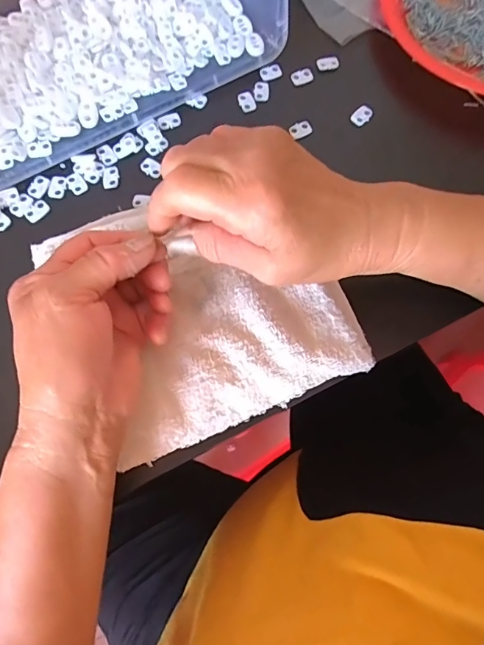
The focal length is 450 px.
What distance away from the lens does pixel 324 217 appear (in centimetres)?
22.7

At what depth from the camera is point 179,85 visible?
0.371m

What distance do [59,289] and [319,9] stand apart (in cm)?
36.2

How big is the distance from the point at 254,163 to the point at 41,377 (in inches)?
5.75

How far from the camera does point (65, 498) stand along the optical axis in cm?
22.5

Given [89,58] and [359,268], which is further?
[89,58]

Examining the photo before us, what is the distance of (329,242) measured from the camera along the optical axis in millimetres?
229

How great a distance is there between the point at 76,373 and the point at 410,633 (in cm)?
18.9

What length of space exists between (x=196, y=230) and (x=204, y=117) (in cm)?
17.9

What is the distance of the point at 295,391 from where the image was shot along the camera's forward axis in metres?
0.295

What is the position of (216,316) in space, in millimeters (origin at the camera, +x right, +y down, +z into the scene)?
(-18, -4, 312)

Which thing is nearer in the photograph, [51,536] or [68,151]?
[51,536]

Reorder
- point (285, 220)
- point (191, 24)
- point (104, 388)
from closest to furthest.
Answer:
1. point (285, 220)
2. point (104, 388)
3. point (191, 24)

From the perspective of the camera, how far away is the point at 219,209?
21.7cm

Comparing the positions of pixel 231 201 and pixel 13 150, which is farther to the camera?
pixel 13 150

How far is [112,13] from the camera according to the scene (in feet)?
1.219

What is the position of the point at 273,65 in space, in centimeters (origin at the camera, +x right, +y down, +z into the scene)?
(2.8, -22.4, 39.0)

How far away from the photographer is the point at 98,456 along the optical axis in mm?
235

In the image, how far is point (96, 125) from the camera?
1.173 ft

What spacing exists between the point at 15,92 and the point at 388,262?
318 millimetres

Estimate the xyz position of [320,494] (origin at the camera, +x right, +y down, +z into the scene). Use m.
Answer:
(0.095, 0.209, 0.543)

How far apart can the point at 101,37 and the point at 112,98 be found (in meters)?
0.058

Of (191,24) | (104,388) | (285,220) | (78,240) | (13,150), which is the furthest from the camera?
(191,24)
